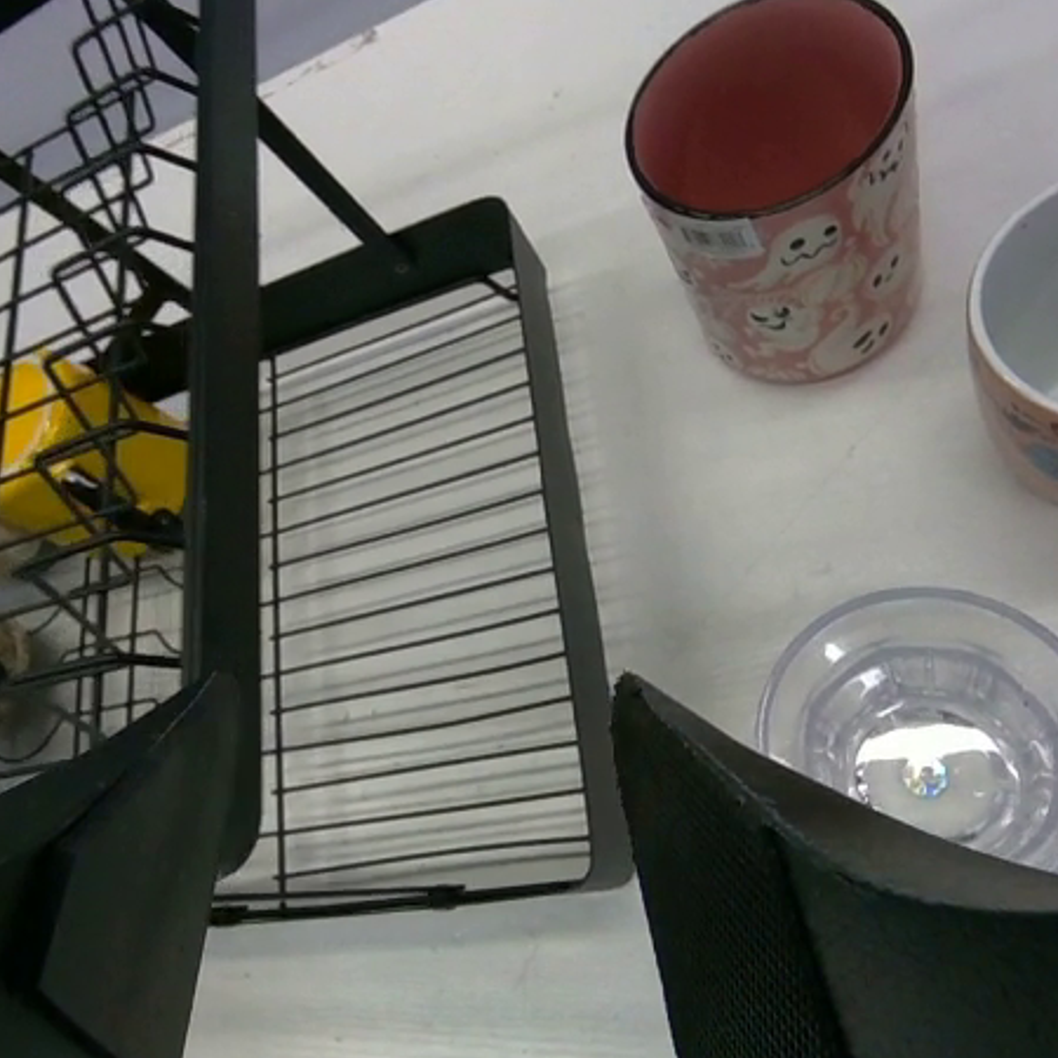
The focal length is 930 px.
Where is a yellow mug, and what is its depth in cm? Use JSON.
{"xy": [41, 422], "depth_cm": 41.9}
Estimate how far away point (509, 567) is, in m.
0.40
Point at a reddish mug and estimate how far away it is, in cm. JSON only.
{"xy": [772, 123], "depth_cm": 31.4}
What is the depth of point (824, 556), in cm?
34.8
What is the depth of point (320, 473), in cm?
46.6
